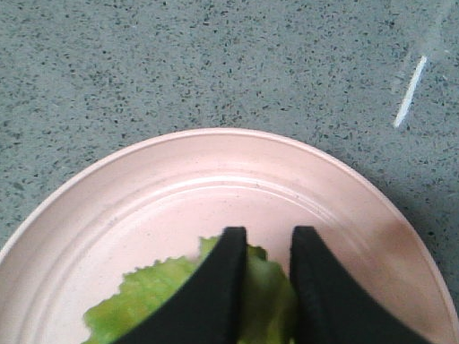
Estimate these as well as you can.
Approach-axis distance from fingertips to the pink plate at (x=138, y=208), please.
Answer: 89 millimeters.
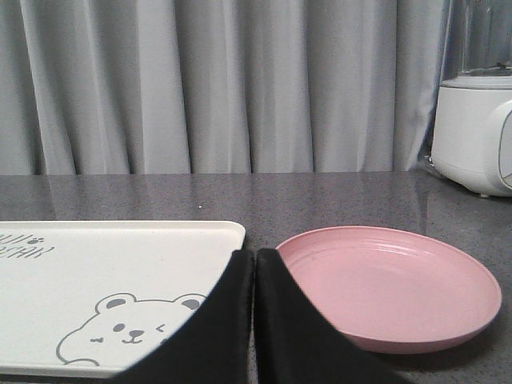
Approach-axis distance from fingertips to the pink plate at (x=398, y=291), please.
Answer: 200 millimeters.
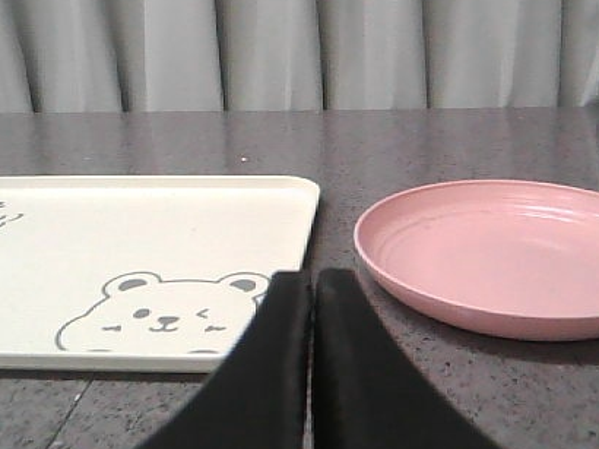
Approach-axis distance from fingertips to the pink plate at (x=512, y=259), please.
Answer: 294 millimeters.
